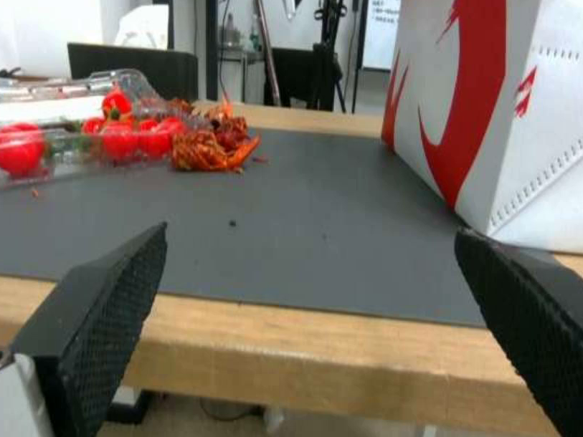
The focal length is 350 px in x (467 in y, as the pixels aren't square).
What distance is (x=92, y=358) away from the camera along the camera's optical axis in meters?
0.076

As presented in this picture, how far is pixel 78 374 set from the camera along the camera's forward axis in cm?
7.1

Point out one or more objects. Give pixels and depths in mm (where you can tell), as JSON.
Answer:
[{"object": "tub", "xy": [56, 127]}, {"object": "bag", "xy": [523, 97], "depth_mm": 211}]

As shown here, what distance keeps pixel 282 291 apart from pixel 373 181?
0.671 feet

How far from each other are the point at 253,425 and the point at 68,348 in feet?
3.977

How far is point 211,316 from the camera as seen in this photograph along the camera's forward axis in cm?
16.2

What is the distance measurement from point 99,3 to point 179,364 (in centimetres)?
80.0

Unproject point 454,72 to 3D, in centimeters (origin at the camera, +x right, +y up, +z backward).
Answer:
(13.3, 8.9, -28.8)

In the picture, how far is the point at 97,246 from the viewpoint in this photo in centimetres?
20.9

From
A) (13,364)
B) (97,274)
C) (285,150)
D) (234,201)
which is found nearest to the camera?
(13,364)

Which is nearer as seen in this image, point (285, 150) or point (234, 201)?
point (234, 201)

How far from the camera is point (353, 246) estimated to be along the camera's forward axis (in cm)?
23.6

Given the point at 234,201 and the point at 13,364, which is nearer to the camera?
the point at 13,364

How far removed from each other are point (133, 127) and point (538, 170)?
326 millimetres

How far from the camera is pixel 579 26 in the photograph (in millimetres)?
199

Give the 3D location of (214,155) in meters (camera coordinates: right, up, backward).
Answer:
(-0.074, 0.046, -0.337)

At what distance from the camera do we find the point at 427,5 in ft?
1.120

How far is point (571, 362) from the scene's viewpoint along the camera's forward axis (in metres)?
0.077
